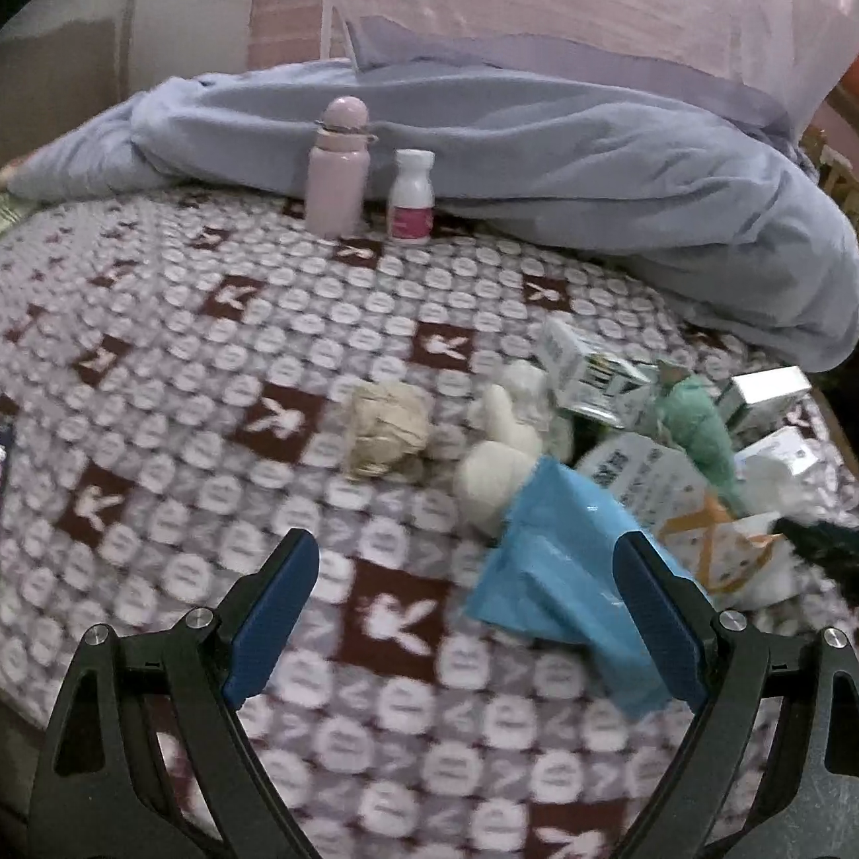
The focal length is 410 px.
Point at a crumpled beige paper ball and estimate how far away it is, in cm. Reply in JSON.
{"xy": [384, 429], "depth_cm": 21.8}
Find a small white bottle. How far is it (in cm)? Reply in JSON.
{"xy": [411, 195], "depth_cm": 37.4}
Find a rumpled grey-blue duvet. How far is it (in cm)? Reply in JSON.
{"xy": [604, 197], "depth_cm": 34.9}
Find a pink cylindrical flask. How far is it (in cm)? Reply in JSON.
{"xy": [337, 174], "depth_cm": 35.1}
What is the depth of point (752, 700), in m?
0.045
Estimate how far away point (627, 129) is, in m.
0.314
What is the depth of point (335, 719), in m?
0.140
